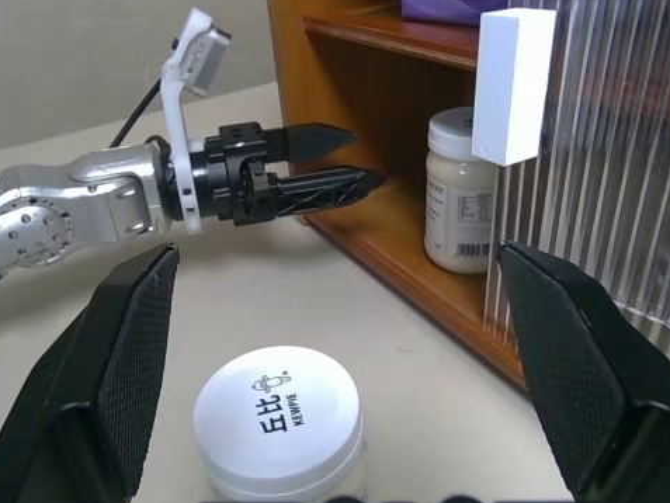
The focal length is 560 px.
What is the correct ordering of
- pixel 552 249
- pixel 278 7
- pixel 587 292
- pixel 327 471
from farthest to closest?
pixel 278 7 → pixel 552 249 → pixel 327 471 → pixel 587 292

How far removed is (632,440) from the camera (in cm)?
7.3

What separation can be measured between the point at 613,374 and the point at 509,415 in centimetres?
22.3

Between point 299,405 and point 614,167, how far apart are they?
13.7 cm

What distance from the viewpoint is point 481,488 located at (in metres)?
0.25

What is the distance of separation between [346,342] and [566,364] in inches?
9.83

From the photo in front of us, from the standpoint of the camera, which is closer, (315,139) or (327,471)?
(327,471)

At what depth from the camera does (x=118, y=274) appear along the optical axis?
0.09m

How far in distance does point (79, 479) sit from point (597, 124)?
0.642ft

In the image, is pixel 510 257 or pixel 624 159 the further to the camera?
pixel 624 159

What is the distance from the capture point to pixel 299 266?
1.309ft

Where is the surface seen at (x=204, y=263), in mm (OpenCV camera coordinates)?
(-97, 9, 405)

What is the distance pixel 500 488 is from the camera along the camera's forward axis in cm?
24.8

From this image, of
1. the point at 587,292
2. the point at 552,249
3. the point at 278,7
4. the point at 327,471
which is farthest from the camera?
the point at 278,7

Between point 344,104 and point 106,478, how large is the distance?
1.174 feet

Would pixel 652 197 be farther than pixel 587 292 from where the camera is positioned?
Yes

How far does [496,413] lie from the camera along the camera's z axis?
0.28 m

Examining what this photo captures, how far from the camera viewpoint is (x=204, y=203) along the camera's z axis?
12.62 inches

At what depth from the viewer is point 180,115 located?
0.983ft

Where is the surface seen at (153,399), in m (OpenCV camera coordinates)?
(-0.030, 0.024, 0.090)

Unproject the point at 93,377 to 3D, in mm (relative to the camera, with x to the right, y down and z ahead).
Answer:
(-31, 16, 69)

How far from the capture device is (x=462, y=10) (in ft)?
0.95

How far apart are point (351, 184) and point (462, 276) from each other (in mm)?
86
